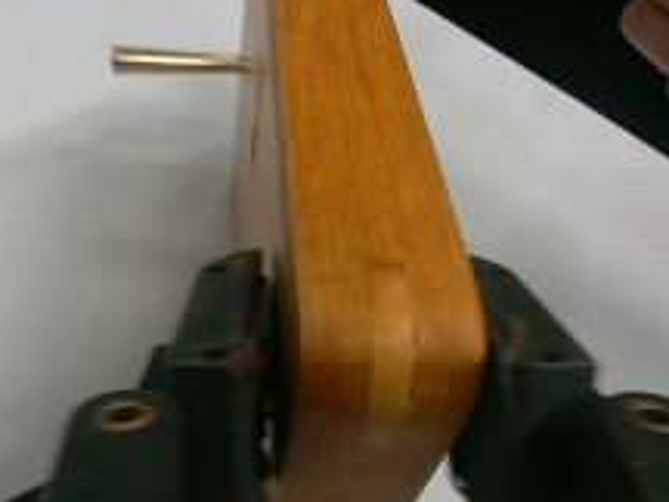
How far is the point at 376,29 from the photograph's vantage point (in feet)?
0.411

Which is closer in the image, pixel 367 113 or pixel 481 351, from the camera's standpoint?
pixel 481 351

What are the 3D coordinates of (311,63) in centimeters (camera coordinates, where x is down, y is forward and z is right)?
(-2.9, 10.8, -0.4)

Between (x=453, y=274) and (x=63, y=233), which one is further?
(x=63, y=233)

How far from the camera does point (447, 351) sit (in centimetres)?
7.6

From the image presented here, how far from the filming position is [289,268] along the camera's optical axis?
0.270 ft

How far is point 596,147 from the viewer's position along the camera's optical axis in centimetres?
38.8

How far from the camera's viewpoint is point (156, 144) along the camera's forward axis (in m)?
0.261

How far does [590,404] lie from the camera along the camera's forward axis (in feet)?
0.246

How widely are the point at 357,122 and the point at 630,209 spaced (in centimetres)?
29.2

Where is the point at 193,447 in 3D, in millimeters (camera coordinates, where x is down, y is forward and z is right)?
(23, 76, -16)

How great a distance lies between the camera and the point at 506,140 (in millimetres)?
357

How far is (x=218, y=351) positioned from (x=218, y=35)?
28.2 cm

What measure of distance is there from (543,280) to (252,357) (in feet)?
0.744

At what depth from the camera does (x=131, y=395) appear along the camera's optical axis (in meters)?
0.073

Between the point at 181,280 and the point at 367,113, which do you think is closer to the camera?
the point at 367,113

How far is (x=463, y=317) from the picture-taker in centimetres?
7.8

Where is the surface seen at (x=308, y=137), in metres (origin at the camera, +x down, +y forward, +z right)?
(-0.016, 0.094, -0.004)

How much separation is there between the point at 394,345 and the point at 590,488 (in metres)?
0.025

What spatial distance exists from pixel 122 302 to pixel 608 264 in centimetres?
21.7

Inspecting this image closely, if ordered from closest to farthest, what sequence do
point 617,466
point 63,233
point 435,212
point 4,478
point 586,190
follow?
point 617,466 → point 435,212 → point 4,478 → point 63,233 → point 586,190

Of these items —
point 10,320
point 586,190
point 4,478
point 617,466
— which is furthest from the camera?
point 586,190

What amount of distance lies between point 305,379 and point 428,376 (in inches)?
0.55
